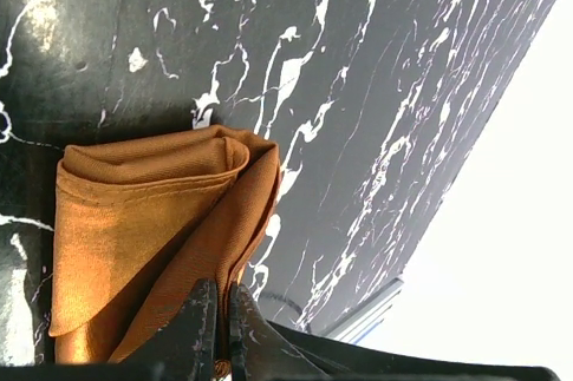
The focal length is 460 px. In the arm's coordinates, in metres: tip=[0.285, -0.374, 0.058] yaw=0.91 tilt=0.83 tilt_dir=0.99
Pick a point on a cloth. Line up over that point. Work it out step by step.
Cloth: at (161, 214)
Going straight down, the gripper lands at: (189, 262)
Error right in the image ≈ -0.002 m
Error up in the image ≈ 0.017 m
Image right, in the arm's axes = (cos(yaw), sin(yaw)) = (cos(0.91), sin(0.91)) = (0.614, 0.790)
Image up, in the arm's axes = (-sin(yaw), cos(yaw)) = (-0.790, 0.614)
Move = error right × image right + error up × image up = -0.002 × (0.614, 0.790) + 0.017 × (-0.790, 0.614) = (-0.015, 0.009) m
Target = tip + move = (0.285, -0.374) + (-0.015, 0.009) = (0.270, -0.365) m
Distance to move = √((-0.015)² + 0.009²) = 0.017 m
Already lined up (within 0.02 m)? 0.017 < 0.02, so yes
